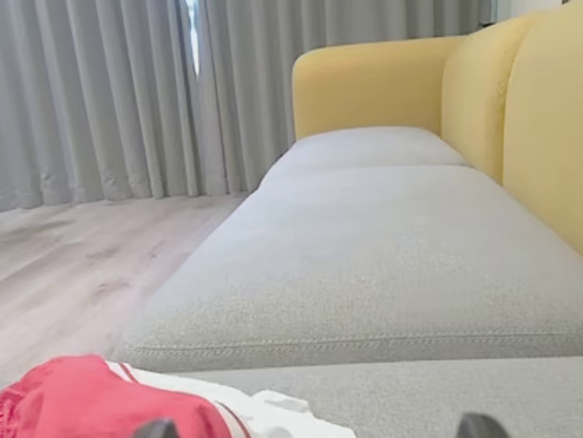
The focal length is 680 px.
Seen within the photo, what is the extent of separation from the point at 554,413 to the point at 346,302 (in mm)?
339

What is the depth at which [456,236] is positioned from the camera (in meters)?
0.897

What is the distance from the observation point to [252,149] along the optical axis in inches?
152.30

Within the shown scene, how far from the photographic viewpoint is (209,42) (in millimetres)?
3805

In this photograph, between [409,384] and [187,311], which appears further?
[187,311]

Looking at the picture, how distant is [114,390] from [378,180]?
1.129 metres

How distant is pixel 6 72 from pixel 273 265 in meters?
3.540

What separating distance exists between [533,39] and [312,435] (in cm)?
132.1

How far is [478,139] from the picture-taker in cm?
185.2

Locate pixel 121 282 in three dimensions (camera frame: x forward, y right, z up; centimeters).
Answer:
(225.6, -55.6, -20.6)

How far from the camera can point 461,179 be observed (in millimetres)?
1408

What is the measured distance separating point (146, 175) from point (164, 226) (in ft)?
3.047

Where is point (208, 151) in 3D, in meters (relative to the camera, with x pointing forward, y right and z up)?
(3.899, -0.449, 0.346)

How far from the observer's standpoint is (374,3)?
12.112 ft

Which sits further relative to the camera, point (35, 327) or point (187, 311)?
point (35, 327)

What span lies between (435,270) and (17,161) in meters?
3.673

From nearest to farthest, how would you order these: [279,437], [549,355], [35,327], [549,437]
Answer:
[279,437], [549,437], [549,355], [35,327]

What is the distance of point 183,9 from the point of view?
3792 millimetres

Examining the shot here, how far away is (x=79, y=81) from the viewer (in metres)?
3.903

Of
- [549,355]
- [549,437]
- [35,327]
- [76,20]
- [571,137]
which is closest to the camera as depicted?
[549,437]

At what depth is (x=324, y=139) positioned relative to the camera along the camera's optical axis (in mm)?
2526

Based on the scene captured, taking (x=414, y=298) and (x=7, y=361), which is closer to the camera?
(x=414, y=298)

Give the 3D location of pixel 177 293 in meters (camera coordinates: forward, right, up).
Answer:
(0.795, -0.132, -0.085)
